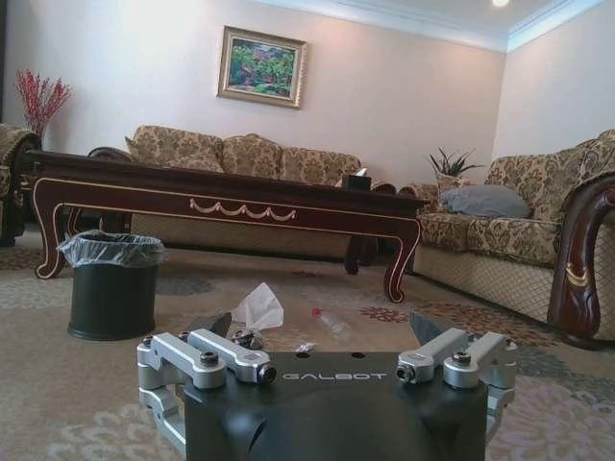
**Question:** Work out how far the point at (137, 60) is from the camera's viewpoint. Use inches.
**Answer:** 134.6 inches

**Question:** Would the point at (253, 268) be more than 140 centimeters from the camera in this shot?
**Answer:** Yes

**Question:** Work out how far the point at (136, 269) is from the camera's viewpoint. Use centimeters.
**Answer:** 100.7 centimeters

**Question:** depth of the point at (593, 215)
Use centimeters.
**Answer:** 136.4 centimeters

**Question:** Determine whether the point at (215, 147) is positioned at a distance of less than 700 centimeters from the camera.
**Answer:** Yes

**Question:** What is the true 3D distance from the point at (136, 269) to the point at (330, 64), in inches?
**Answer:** 131.1 inches

